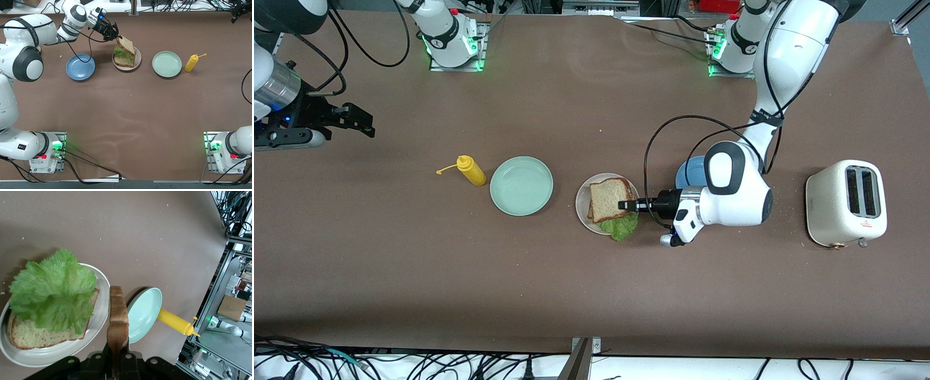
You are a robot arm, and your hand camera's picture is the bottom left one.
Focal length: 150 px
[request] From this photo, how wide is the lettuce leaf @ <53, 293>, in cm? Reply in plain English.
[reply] To fit around the lettuce leaf @ <53, 293>, the fingers should spread 12.2 centimetres.
